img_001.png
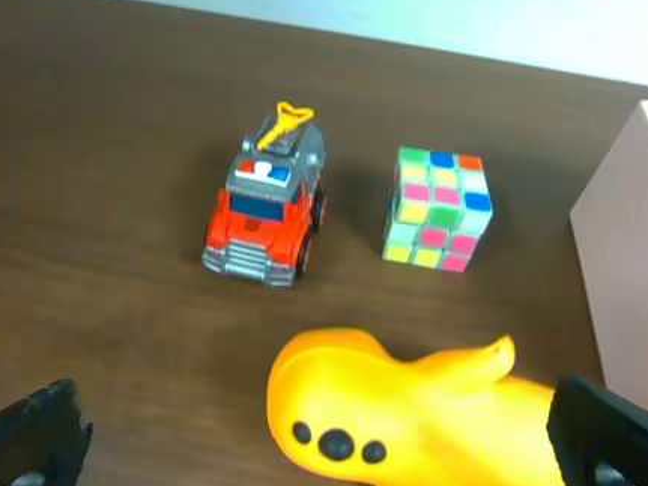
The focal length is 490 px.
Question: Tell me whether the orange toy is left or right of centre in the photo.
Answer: right

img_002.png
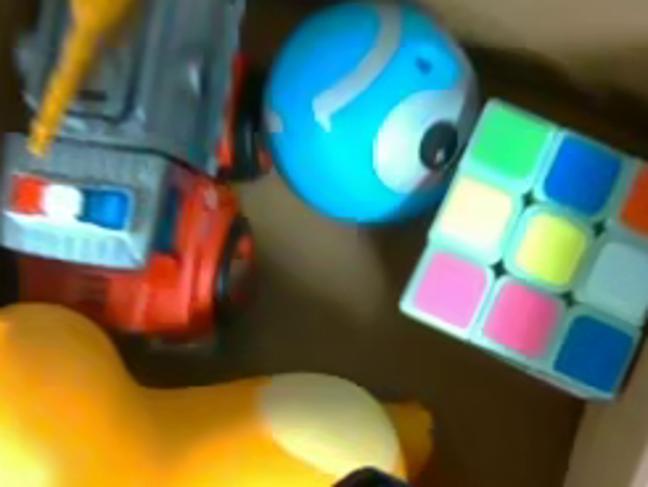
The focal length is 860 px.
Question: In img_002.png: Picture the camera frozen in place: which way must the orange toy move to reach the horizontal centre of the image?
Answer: right

